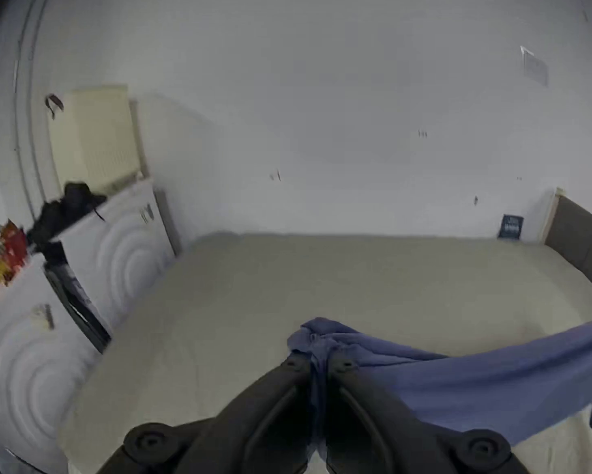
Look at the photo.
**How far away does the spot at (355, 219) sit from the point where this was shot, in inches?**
41.0 in

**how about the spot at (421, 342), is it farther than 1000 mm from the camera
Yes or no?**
no

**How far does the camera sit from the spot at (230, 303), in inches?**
27.1 in

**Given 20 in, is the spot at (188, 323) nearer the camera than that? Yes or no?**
no

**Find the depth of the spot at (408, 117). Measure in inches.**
31.2 in

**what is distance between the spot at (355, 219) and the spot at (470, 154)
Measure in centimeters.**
63.8 cm

